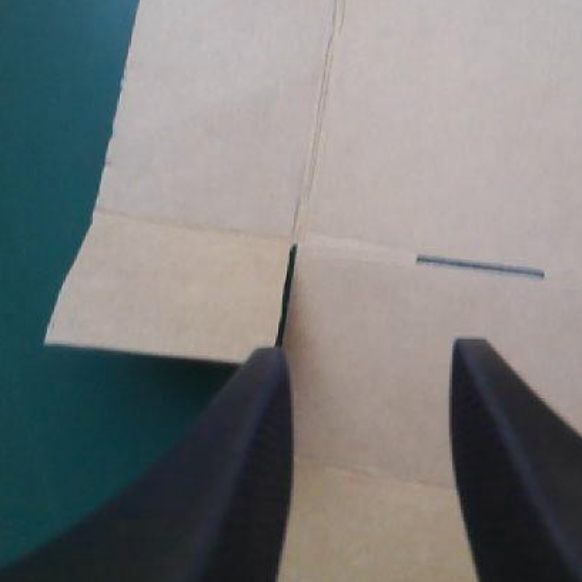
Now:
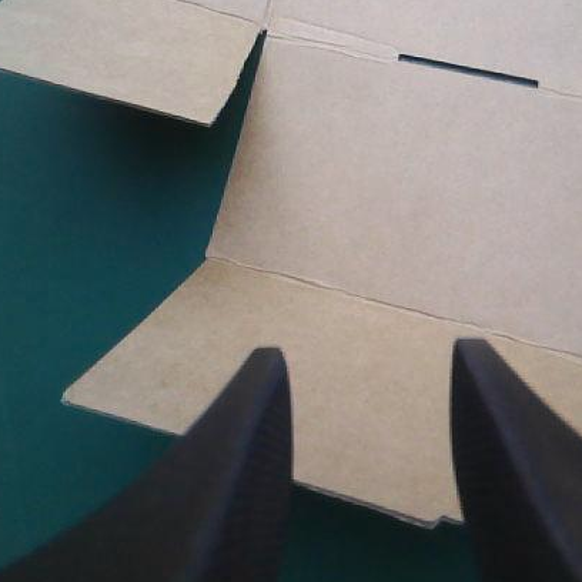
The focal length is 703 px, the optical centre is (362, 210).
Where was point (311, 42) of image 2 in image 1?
[337, 252]
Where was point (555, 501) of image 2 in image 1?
on the gripper
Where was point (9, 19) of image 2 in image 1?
[84, 287]
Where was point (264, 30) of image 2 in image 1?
[294, 246]
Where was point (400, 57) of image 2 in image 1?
[417, 260]
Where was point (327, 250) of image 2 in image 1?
[373, 443]
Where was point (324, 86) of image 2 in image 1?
[353, 290]
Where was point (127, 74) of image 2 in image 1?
[191, 327]
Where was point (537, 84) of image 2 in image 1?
[542, 275]
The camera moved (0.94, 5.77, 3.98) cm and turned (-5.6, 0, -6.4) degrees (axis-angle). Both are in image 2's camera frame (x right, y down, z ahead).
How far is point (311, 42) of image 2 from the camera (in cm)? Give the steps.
Same point in image 1: (337, 252)
Lens distortion: small
With the camera's turn undone = (337, 252) rotated by (5.6, 0, 6.4) degrees = (336, 180)
Disparity in y = 180 - 42 = 138 px
Pixels from centre = 180 - 210 = -30 px
Depth = (focal length * move down - pixels from centre * move ahead) / disparity = (703 * 5.77 - (-30) * 3.98) / 138 = (4056.31 - (-119.4)) / 138 = 4175.71 / 138 = 30.3 cm
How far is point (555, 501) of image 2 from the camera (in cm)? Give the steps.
Same point in image 1: it moves with the camera, so can't triangulate
Depth: about 7.1 cm
